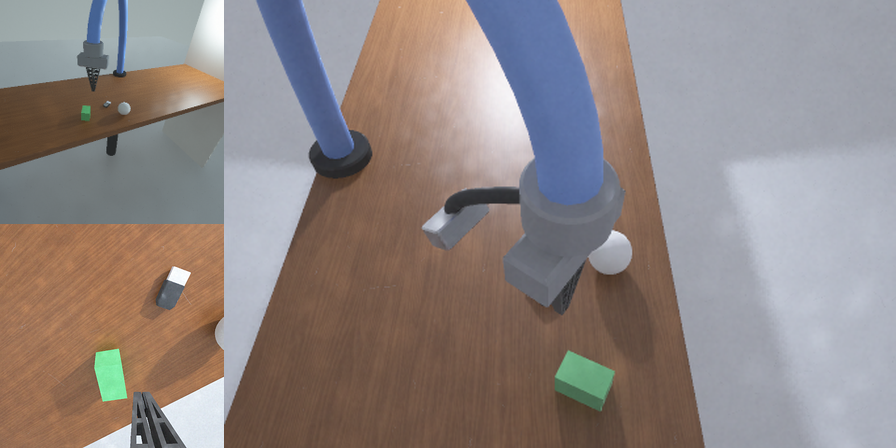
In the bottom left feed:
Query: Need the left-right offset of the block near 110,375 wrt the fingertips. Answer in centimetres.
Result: Probably 2.2 cm to the left.
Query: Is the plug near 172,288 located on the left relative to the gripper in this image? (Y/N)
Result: N
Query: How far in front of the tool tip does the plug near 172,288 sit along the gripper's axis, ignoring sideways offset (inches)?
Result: 3.8 in along the approach axis.
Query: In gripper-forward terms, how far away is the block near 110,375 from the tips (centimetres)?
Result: Approximately 6.6 cm.
